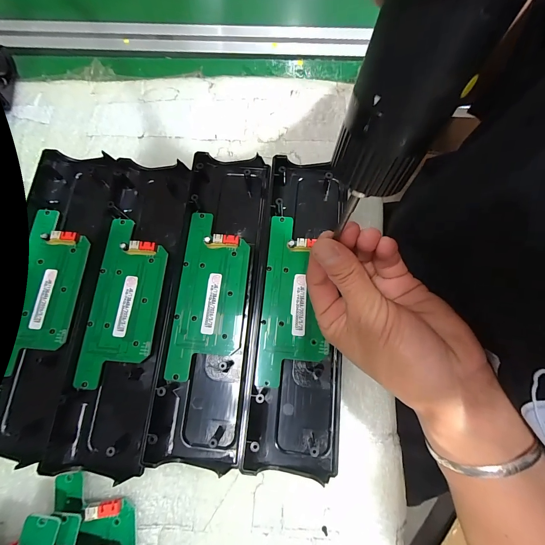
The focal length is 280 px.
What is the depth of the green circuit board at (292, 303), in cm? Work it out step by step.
Edge pixels: (291, 217), (274, 388)
Actual span: about 13.9 cm
Apparent span = sqrt((291 - 274)^2 + (388 - 217)^2) = 172 px
Distance = focal length * actual span / apparent span = 280 * 13.9 / 172 = 22.6 cm
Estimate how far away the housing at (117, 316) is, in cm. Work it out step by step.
Edge pixels: (149, 167), (92, 474)
Actual span: about 25.5 cm
Apparent span = sqrt((149 - 92)^2 + (474 - 167)^2) = 312 px
Distance = focal length * actual span / apparent span = 280 * 25.5 / 312 = 22.9 cm
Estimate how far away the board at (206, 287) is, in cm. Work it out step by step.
Edge pixels: (209, 213), (181, 383)
Actual span: about 14.1 cm
Apparent span = sqrt((209 - 181)^2 + (383 - 213)^2) = 172 px
Distance = focal length * actual span / apparent span = 280 * 14.1 / 172 = 23.0 cm
